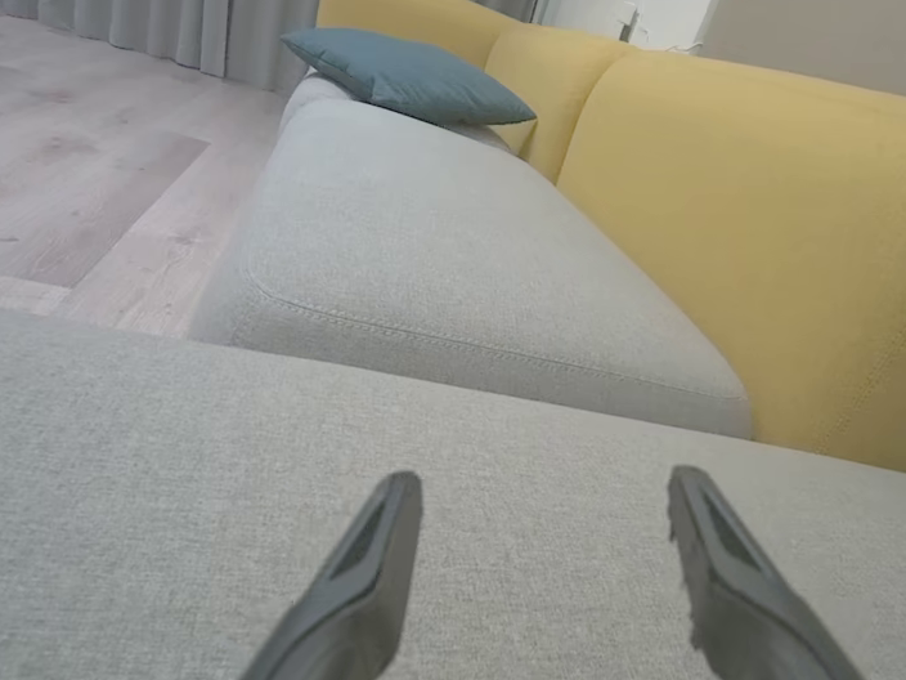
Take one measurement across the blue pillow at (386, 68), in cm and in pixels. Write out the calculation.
Physical span ≈ 65.5 cm
Endpoints: (286, 34), (532, 119)
Span in pixels = √((532 - 286)² + (119 - 34)²) = 260 px
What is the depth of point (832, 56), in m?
1.193
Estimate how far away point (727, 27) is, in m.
1.545
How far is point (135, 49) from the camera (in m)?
2.891
